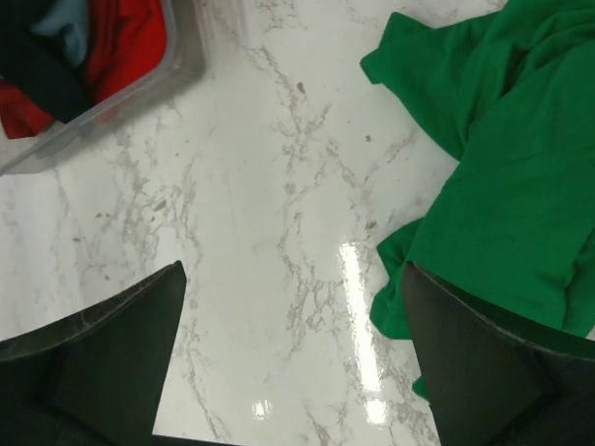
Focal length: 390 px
How far away from the viewer does the surface at <386, 205> sit? Tell me briefly.
Answer: From the viewpoint of this photo, the surface at <386, 205> is 36.3 centimeters away.
In terms of distance from the camera, does the surface at <61, 8> exceed the surface at <31, 126>? (Y/N)
Answer: N
delta depth the surface at <73, 237> vs the surface at <331, 354>? Tell me briefly.
Answer: The depth of the surface at <73, 237> exceeds that of the surface at <331, 354> by 19.5 centimeters.
Compute the depth of the surface at <100, 236> in camera coordinates. Tell me briefly.
Answer: Measured from the camera, the surface at <100, 236> is 55.6 centimeters away.
How far from the surface at <100, 236> is the surface at <114, 248>? Tell me briefly.
Answer: A string stretched from the surface at <114, 248> to the surface at <100, 236> would measure 3.4 centimeters.
The surface at <114, 248> closer than 40 centimeters to the lens? (Y/N)
Answer: N
